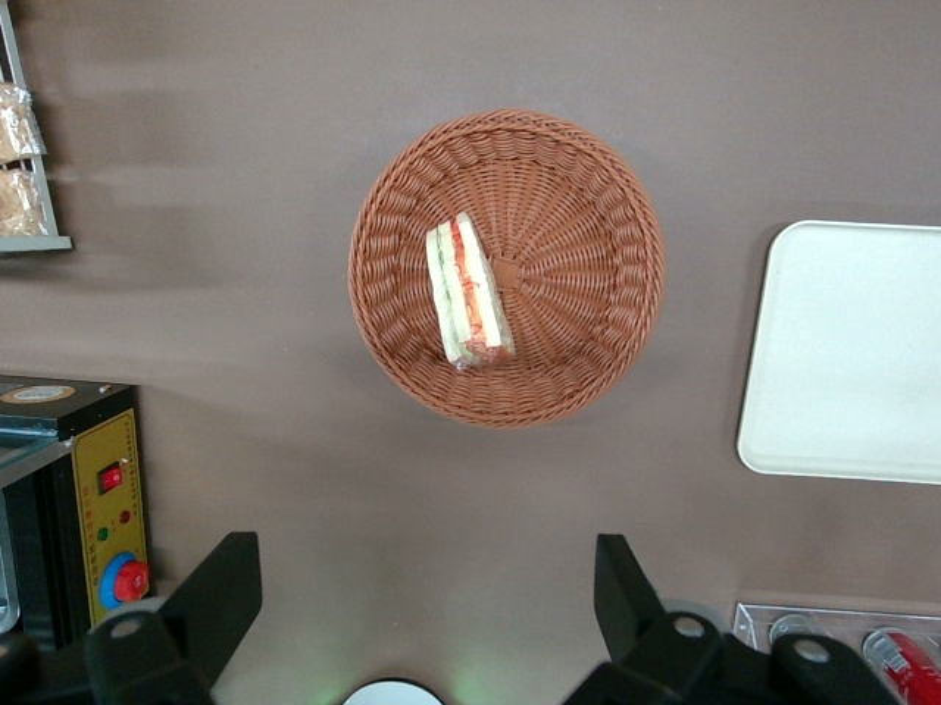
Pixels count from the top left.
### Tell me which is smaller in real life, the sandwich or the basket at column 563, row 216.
The sandwich.

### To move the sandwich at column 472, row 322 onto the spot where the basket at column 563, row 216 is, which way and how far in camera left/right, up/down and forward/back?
Right 0.088 m / up 0.108 m / forward 0.072 m.

